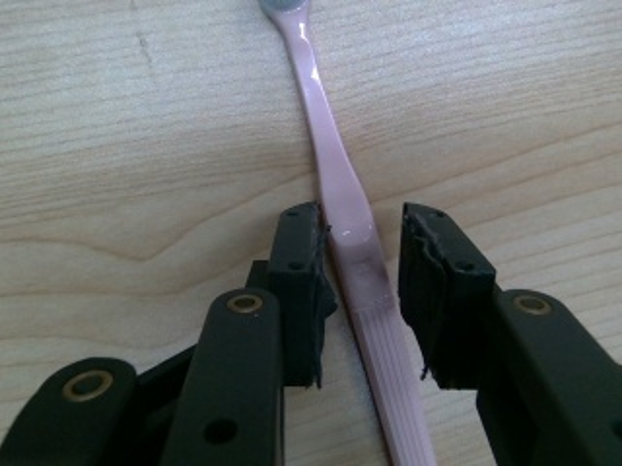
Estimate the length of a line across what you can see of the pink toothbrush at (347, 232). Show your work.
True span: about 1.2 cm
Edge pixels: (329, 238), (376, 224)
Span in pixels = sqrt((376 - 329)^2 + (238 - 224)^2) = 49 px
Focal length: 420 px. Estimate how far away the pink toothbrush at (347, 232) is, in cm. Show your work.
Depth = focal length * true span / span in pixels = 420 * 1.2 / 49 = 10.3 cm
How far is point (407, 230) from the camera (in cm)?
9.1
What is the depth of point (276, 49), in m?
0.102
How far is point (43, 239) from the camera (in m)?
0.105
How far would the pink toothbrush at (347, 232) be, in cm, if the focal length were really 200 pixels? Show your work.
Depth = focal length * true span / span in pixels = 200 * 1.2 / 49 = 4.9 cm
